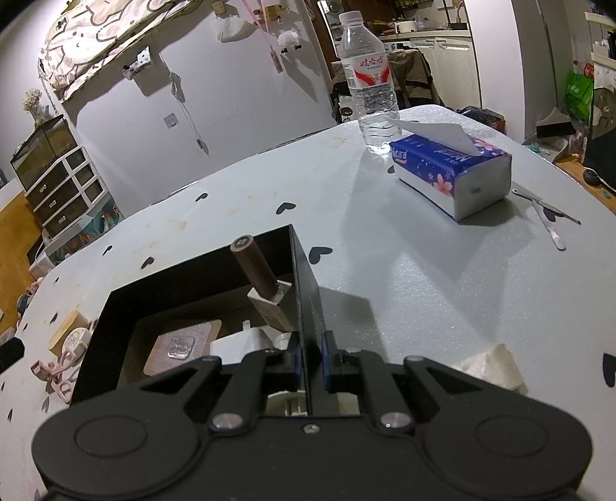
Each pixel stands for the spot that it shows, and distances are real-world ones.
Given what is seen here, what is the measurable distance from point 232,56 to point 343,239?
3.473ft

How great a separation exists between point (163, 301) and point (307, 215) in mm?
191

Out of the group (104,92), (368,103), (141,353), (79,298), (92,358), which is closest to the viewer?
(92,358)

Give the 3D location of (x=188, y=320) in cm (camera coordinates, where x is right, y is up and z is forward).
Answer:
(-11.5, -4.8, 24.4)

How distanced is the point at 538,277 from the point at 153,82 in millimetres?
1339

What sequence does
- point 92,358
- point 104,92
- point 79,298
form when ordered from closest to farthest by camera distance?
point 92,358, point 79,298, point 104,92

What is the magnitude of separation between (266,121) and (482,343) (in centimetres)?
117.5

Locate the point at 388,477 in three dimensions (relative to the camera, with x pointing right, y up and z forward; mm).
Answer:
(13, -37, 39)

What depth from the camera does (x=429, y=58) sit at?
1.68m

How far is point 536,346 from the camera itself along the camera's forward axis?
0.485 feet

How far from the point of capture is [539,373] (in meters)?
0.13

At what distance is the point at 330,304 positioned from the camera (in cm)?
23.4

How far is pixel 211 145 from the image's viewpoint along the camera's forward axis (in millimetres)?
1109

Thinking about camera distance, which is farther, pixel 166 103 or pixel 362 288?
pixel 166 103

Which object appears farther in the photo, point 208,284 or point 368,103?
point 368,103

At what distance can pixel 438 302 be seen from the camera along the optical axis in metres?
0.20

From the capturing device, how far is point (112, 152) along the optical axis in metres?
1.01

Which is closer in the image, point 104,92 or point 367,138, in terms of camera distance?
point 367,138

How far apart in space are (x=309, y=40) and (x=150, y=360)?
118.3 cm

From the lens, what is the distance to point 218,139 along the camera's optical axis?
109.8 centimetres

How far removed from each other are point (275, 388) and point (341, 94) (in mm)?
1193

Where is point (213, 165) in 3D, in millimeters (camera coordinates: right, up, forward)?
(-446, 451, 1162)

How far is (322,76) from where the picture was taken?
3.263ft
